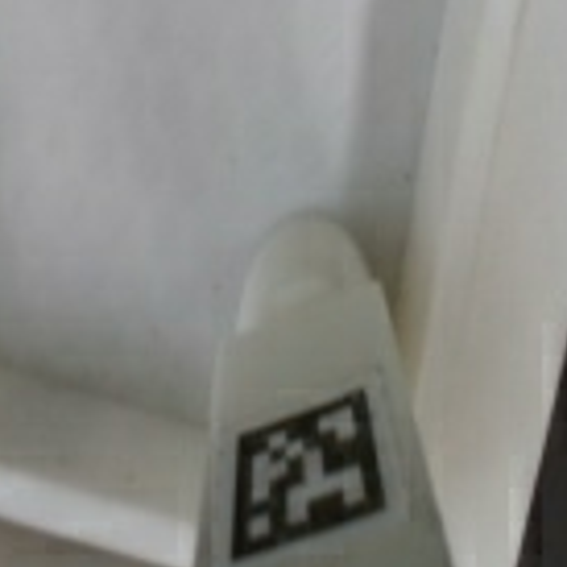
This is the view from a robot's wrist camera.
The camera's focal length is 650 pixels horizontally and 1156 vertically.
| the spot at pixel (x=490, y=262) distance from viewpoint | 0.128 m. |
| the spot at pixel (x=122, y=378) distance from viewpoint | 0.161 m. |
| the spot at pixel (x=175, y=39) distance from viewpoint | 0.145 m. |
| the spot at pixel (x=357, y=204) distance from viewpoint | 0.153 m. |
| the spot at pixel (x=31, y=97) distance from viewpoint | 0.147 m. |
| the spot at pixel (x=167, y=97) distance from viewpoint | 0.148 m. |
